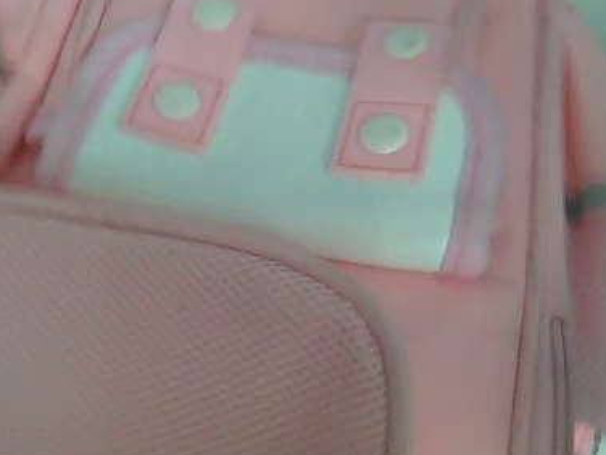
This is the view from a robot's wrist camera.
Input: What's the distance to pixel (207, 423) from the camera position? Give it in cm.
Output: 14.1 centimeters, roughly.
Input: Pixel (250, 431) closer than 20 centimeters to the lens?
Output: Yes
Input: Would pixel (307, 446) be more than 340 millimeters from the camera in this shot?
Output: No
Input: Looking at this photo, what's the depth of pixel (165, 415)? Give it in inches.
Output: It's roughly 5.6 inches from the lens.
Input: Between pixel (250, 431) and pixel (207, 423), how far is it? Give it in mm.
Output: It's about 10 millimeters.
